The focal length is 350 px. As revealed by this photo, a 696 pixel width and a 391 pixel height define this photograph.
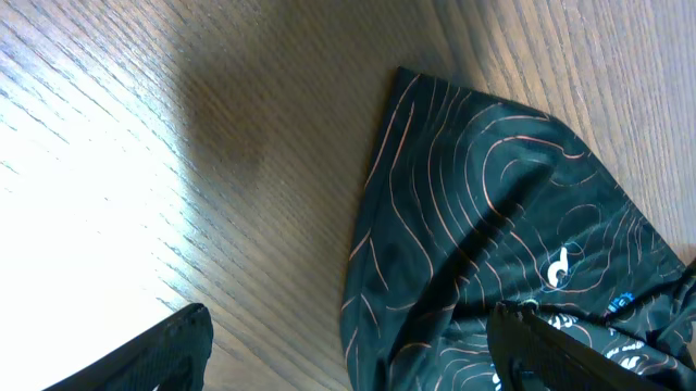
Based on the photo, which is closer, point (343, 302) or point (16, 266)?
point (16, 266)

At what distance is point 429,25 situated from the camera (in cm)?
16.6

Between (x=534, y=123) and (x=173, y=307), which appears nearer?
(x=173, y=307)

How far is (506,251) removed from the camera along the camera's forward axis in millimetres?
229

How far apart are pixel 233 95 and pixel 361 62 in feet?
0.19

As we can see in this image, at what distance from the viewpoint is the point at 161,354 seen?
2.81 inches

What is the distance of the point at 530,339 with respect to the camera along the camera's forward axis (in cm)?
7.5

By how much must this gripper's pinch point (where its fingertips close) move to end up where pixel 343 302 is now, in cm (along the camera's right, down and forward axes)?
(-0.3, 2.7, 10.5)

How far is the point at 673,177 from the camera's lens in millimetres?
296

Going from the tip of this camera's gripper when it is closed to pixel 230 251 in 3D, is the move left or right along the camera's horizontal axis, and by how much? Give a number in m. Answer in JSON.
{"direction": "left", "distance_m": 0.055}

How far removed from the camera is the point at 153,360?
0.07 metres

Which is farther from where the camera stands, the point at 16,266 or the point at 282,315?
the point at 282,315

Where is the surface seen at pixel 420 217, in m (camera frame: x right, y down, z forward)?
(0.039, 0.012, 0.198)

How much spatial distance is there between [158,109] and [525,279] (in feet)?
0.80

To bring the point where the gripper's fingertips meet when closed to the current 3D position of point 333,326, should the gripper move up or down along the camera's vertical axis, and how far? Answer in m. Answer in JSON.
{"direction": "down", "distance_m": 0.041}

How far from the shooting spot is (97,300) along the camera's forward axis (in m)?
0.15

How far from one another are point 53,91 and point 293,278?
4.86 inches

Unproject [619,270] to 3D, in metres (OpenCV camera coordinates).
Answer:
(0.233, 0.065, 0.303)

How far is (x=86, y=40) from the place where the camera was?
0.391 ft

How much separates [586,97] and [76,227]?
282 mm

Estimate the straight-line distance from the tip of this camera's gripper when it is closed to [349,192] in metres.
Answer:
0.09

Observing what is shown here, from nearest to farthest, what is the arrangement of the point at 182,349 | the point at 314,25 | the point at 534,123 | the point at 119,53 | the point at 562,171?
the point at 182,349 < the point at 119,53 < the point at 314,25 < the point at 534,123 < the point at 562,171

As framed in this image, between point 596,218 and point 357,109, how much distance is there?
0.21 meters

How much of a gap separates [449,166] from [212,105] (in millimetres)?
124

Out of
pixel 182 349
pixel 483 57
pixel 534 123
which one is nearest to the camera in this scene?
pixel 182 349

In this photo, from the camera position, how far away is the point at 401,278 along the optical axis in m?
0.20

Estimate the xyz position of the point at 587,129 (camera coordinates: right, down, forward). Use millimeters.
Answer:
(158, -44, 234)
